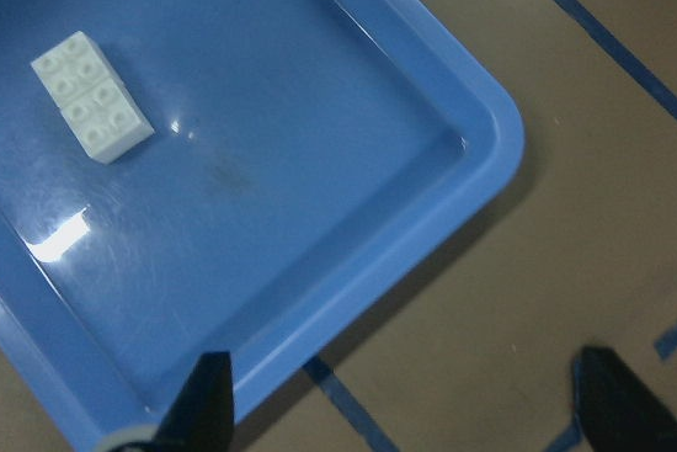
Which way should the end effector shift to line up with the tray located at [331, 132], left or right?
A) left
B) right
A
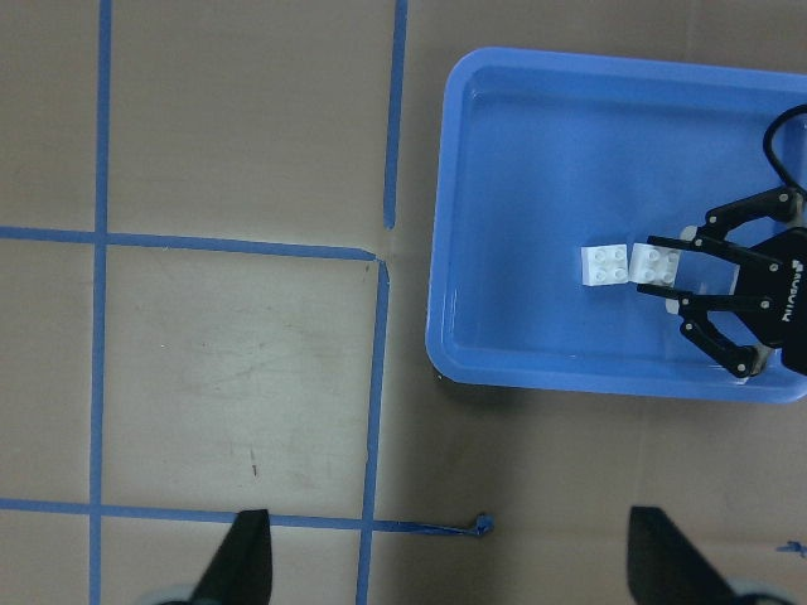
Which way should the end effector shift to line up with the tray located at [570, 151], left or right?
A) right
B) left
A
